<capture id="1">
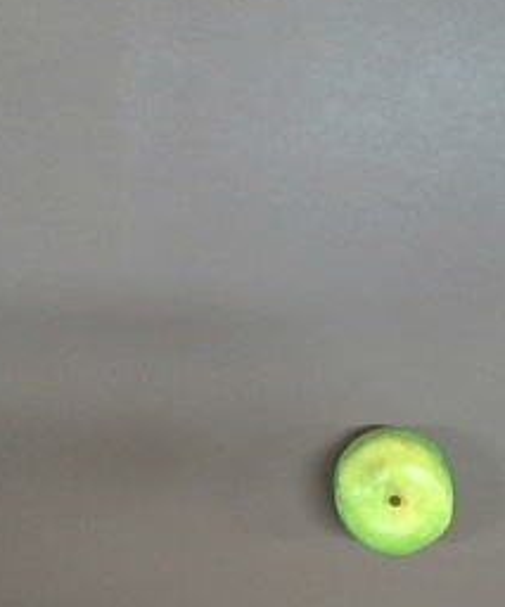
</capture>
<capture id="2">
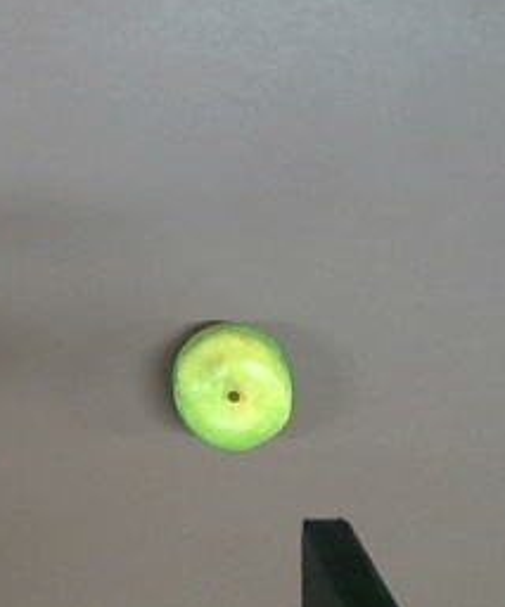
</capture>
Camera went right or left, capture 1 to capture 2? right
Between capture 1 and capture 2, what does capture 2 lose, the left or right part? left
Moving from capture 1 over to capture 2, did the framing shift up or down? down
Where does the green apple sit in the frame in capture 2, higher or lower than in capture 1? higher
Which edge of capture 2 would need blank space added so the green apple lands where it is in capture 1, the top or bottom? top
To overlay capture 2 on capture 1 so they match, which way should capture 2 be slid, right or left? right
